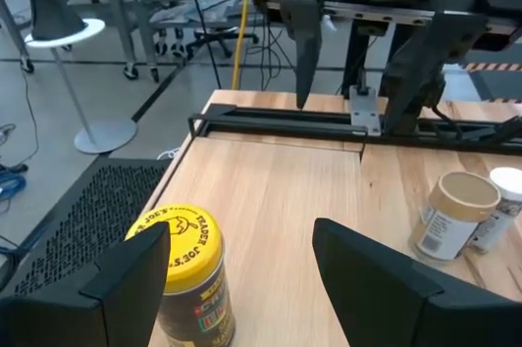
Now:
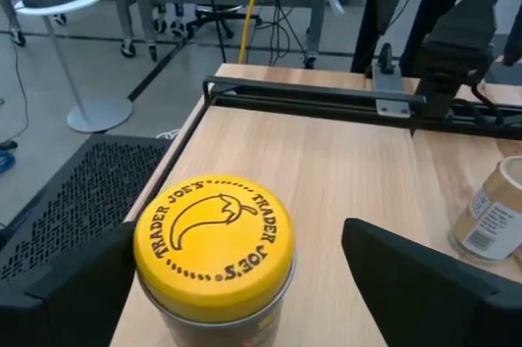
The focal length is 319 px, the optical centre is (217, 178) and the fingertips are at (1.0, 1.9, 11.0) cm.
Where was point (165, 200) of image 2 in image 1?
[143, 220]
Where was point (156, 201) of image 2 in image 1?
[138, 221]
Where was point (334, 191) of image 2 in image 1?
[292, 207]
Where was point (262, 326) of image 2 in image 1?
[205, 298]
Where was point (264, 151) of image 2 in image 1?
[238, 175]
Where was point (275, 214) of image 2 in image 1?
[208, 227]
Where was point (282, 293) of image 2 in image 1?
[212, 275]
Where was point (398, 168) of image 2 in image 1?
[346, 185]
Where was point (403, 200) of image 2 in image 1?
[346, 213]
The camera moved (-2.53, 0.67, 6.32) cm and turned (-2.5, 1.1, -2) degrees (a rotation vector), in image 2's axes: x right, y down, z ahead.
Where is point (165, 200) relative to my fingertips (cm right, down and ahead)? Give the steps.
In image 1: (143, 220)
Lens distortion: small
Without the rotation = (143, 220) rotated by (2.5, -1.1, 2) degrees = (136, 203)
Parallax in x = 136 - 165 = -29 px
Pixels from centre = 136 - 217 = -81 px
Depth = (focal length * move right - pixels from centre * move ahead) / parallax = (319 * (-2.53) - (-81) * 6.32) / (-29) = (-807.07 - (-511.92)) / (-29) = -295.15 / (-29) = 10.2 cm
Right of the camera = (x - centre x) * depth / focal length = (165 - 217) * 10.2 / 319 = -1.7 cm
Down from the camera = (y - centre y) * depth / focal length = (200 - 178) * 10.2 / 319 = 0.7 cm
From the fingertips = (right, down, depth) - fingertips = (-1.7, 0.7, 10.2) - (1.0, 1.9, 11.0) = (-2.7, -1.2, -0.8) cm
If I closed now, would that point be between the fingertips? maybe
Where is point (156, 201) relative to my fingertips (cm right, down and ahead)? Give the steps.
In image 1: (138, 221)
Lens distortion: small
Without the rotation = (138, 221) rotated by (2.5, -1.1, 2) degrees = (131, 204)
Parallax in x = 131 - 156 = -25 px
Pixels from centre = 131 - 217 = -86 px
Depth = (focal length * move right - pixels from centre * move ahead) / parallax = (319 * (-2.53) - (-86) * 6.32) / (-25) = (-807.07 - (-543.52)) / (-25) = -263.55 / (-25) = 10.5 cm
Right of the camera = (x - centre x) * depth / focal length = (156 - 217) * 10.5 / 319 = -2.0 cm
Down from the camera = (y - centre y) * depth / focal length = (201 - 178) * 10.5 / 319 = 0.8 cm
From the fingertips = (right, down, depth) - fingertips = (-2.0, 0.8, 10.5) - (1.0, 1.9, 11.0) = (-3.0, -1.1, -0.5) cm
If I closed now, would that point be between the fingertips? maybe
